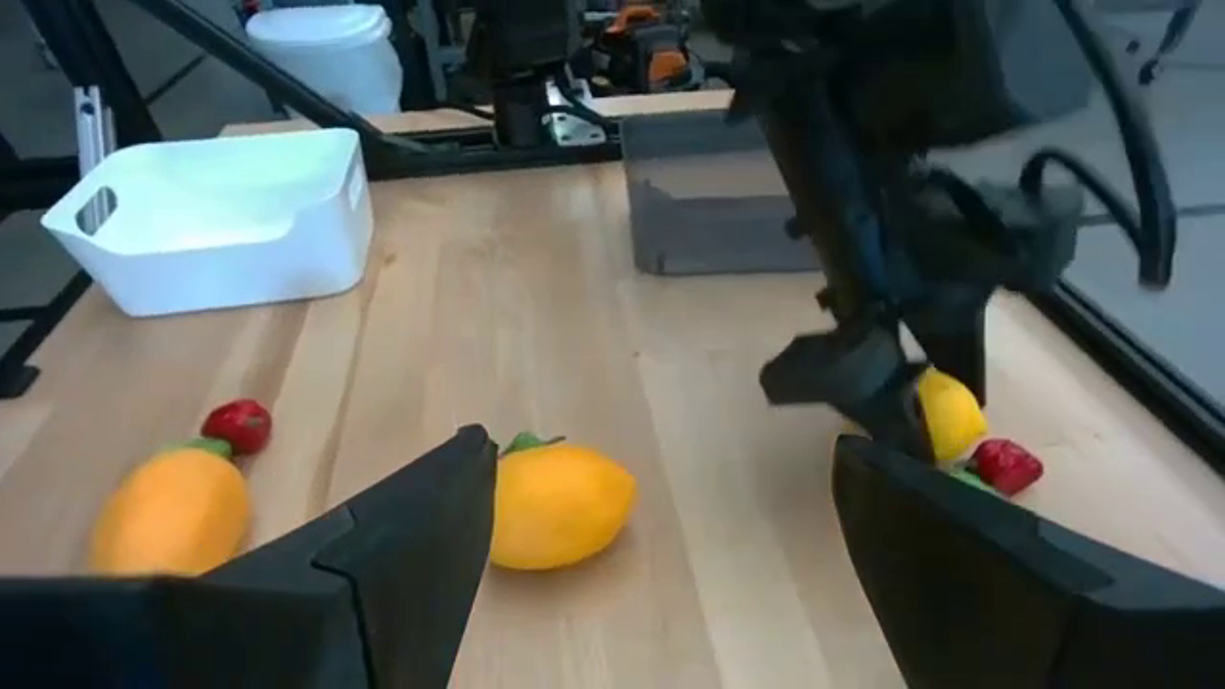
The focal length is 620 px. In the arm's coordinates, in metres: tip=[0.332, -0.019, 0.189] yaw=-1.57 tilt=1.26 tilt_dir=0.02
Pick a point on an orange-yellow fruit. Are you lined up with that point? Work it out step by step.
Orange-yellow fruit: pixel (563, 498)
Where the gripper would land, going straight down: below the image
Gap right in the image ≈ -0.043 m
Gap up in the image ≈ 0.102 m
Image right, in the arm's axes = (cos(yaw), sin(yaw)) = (cos(-1.57), sin(-1.57)) = (0.001, -1.000)
Image up, in the arm's axes = (-sin(yaw), cos(yaw)) = (1.000, 0.001)
Move = gap right × image right + gap up × image up = -0.043 × (0.001, -1.000) + 0.102 × (1.000, 0.001) = (0.102, 0.043) m
Goal = tip + move = (0.332, -0.019) + (0.102, 0.043) = (0.434, 0.024) m
Distance to move = √(0.102² + 0.043²) = 0.111 m
Lined up (within 0.02 m)? 0.111 ≥ 0.02, so no
